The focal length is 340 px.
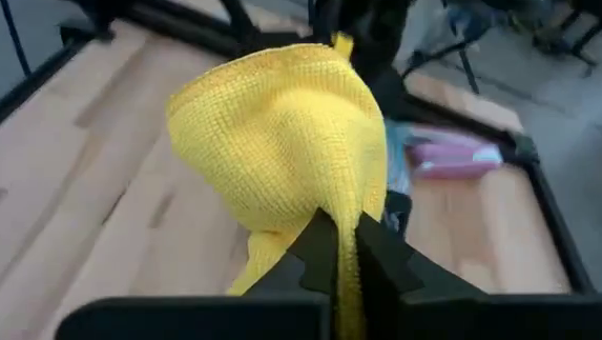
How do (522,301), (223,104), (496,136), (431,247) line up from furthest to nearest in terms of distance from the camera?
(496,136)
(431,247)
(223,104)
(522,301)

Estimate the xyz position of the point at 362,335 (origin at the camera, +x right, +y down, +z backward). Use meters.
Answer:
(0.015, 0.039, -0.079)

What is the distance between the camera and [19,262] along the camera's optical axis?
0.891 feet

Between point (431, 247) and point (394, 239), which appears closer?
point (394, 239)

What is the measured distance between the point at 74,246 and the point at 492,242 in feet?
1.591

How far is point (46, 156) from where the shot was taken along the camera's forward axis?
32.7 cm

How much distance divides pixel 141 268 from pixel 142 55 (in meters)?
0.284

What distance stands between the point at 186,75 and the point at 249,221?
0.388 metres

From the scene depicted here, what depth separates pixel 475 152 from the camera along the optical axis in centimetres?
50.2

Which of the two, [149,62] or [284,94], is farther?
[149,62]

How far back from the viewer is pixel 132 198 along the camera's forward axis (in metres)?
0.331

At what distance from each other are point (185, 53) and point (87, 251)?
29.3 centimetres

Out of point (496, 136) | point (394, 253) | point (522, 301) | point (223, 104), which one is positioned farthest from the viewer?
point (496, 136)

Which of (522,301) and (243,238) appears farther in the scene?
(243,238)

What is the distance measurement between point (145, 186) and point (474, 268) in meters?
0.397

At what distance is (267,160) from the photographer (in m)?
0.108

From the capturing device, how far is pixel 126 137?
368mm

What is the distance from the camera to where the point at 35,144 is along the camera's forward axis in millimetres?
330

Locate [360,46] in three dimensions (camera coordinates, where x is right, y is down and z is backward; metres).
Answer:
(0.053, -0.109, -0.296)

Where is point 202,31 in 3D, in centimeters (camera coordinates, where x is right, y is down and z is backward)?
(-14.1, -19.9, -48.6)

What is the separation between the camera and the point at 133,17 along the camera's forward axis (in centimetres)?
47.3

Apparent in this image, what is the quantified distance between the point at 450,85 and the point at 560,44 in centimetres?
333.1

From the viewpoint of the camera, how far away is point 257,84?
0.376 ft
